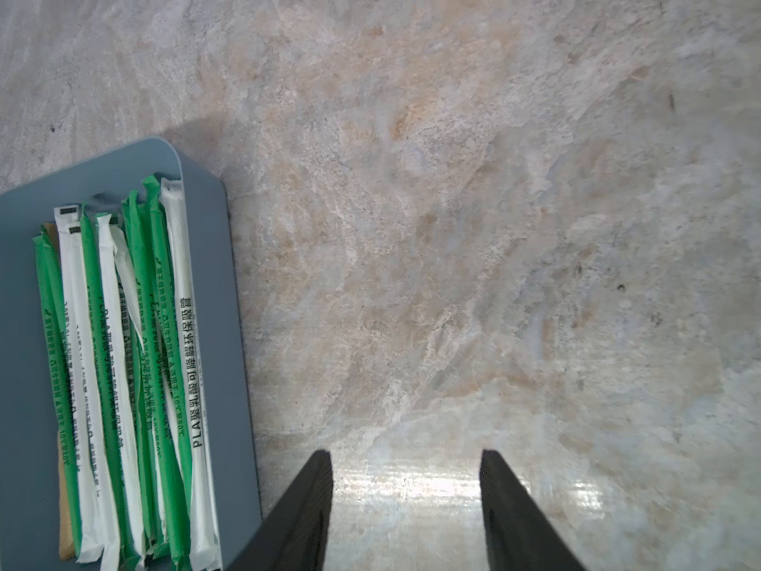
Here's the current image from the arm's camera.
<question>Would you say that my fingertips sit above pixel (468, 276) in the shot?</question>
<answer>nope</answer>
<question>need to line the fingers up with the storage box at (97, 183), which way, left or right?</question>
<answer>left</answer>
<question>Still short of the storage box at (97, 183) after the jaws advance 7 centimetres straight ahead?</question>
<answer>yep</answer>
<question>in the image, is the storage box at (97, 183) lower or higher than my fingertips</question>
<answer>higher</answer>
